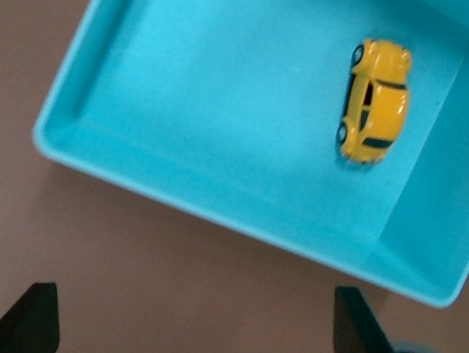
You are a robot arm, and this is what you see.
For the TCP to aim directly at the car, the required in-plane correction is 0.13 meters to the right and 0.05 meters up.
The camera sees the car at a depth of 0.39 meters.
